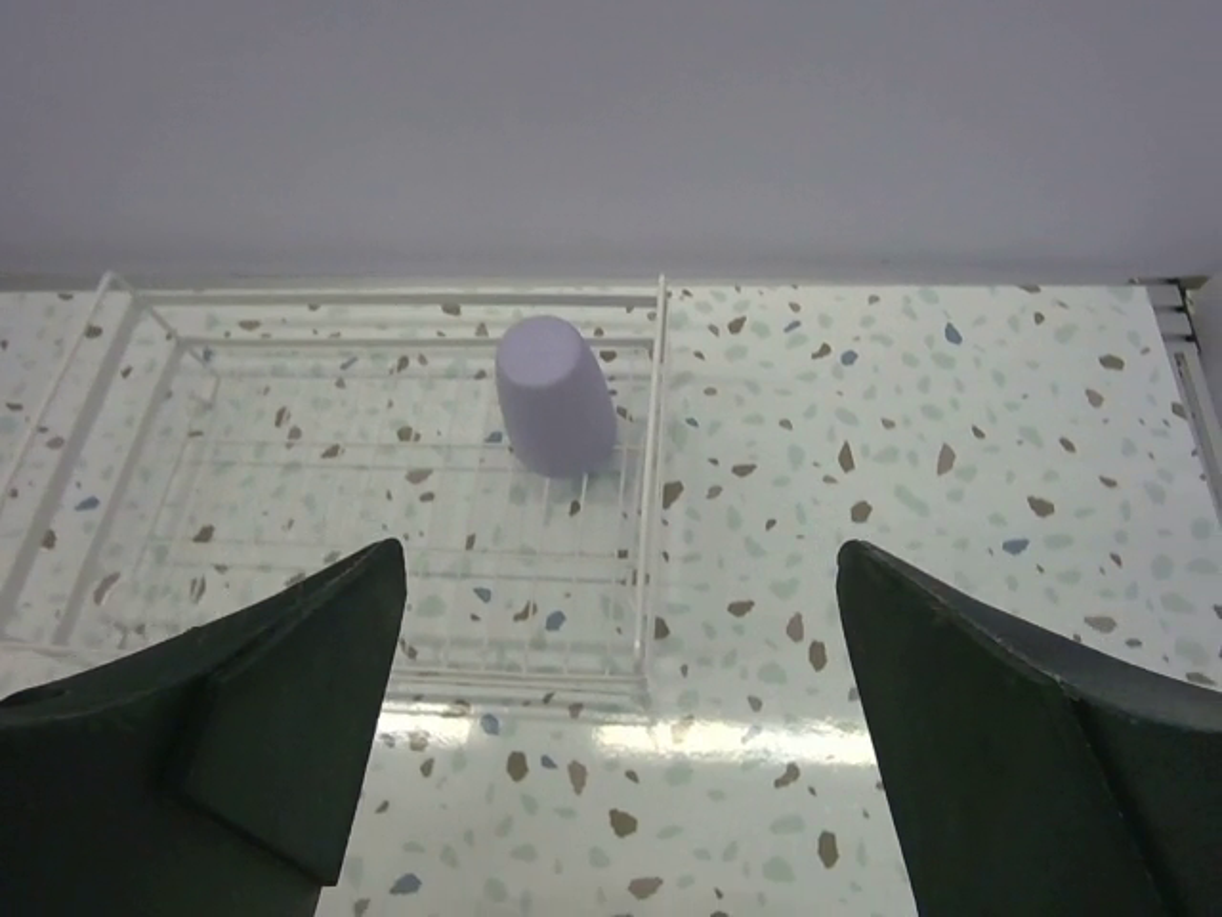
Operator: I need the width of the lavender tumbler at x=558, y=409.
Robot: 6.6 cm wide.
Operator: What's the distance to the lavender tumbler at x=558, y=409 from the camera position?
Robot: 45.7 cm, roughly.
